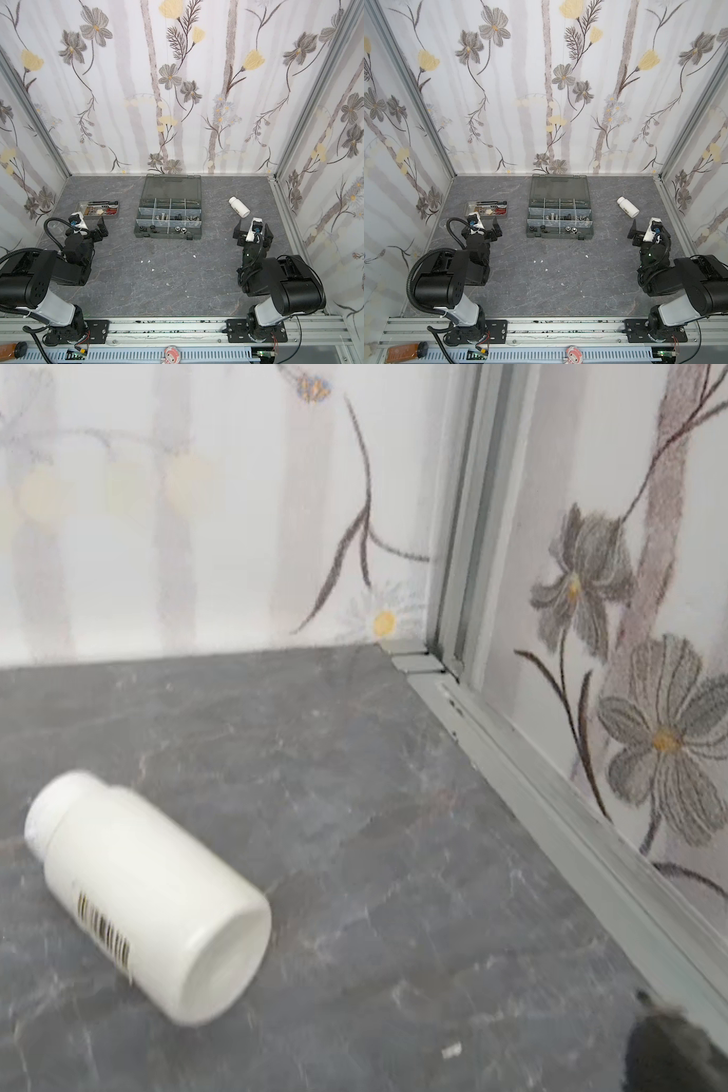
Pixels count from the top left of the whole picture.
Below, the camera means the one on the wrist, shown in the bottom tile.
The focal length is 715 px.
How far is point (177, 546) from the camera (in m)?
0.509
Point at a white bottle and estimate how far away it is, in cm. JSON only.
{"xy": [151, 891], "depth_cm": 25.8}
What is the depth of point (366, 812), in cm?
37.9
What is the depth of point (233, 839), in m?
0.355
